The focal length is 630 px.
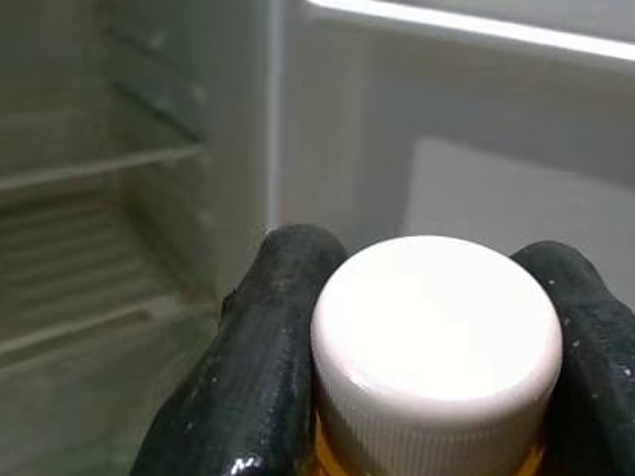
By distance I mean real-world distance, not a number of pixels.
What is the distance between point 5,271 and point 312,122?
1.373 feet

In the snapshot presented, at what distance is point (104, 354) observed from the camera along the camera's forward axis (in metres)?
0.631

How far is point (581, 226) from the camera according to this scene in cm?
38.3

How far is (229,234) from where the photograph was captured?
608 millimetres

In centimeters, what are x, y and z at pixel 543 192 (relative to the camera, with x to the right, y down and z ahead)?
(14.2, -2.9, 38.8)

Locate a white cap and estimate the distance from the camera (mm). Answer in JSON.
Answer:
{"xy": [434, 343], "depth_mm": 66}

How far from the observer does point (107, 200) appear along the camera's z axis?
79.1cm

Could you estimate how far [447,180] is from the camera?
42.2 centimetres

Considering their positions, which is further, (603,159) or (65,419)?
(65,419)

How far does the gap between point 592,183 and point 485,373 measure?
342 mm

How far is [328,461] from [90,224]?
2.385ft

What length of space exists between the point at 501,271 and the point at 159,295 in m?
0.609

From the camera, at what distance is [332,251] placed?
0.092 metres

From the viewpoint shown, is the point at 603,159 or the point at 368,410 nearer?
the point at 368,410

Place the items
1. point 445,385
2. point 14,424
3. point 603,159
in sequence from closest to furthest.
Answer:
point 445,385 → point 603,159 → point 14,424

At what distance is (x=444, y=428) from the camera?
0.202 ft

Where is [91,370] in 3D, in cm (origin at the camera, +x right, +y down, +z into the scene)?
(-22.1, 13.0, 63.3)

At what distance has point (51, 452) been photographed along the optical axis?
657 millimetres
